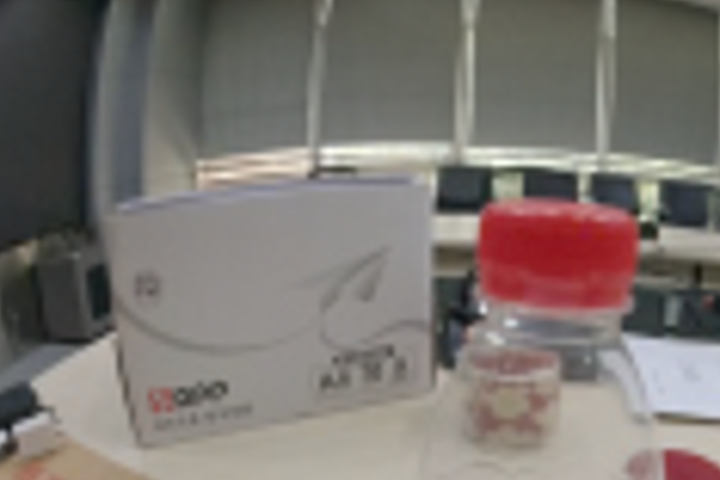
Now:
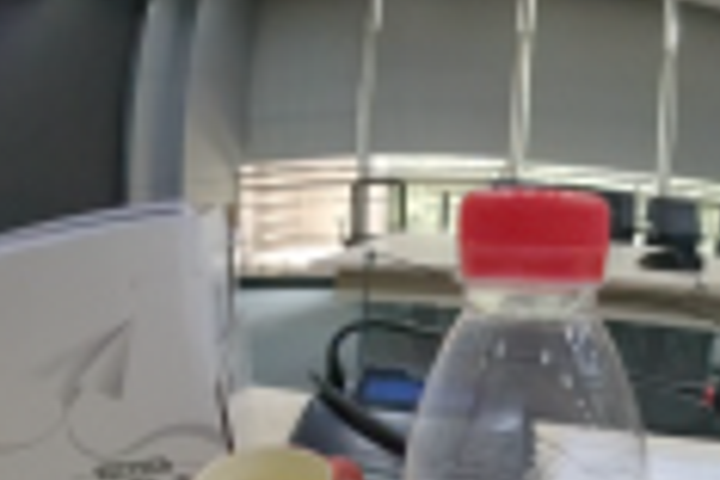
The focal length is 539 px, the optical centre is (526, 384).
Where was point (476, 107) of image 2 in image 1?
[423, 96]
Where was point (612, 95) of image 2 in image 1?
[552, 79]
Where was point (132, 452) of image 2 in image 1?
[370, 340]
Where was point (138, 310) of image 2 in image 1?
[392, 241]
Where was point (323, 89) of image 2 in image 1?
[274, 83]
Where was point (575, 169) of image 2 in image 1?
[519, 151]
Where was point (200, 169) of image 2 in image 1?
[159, 165]
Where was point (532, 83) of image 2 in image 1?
[476, 70]
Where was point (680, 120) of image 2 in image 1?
[617, 100]
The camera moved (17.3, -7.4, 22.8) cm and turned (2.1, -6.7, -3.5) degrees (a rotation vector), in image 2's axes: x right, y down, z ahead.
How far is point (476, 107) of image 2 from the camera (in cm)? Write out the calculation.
Match in image 1: (423, 96)
Lens distortion: too large to triangulate
Estimated depth ≈ 428.2 cm
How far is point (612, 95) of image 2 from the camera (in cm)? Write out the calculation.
Match in image 1: (552, 79)
Lens distortion: too large to triangulate
Estimated depth ≈ 427.1 cm
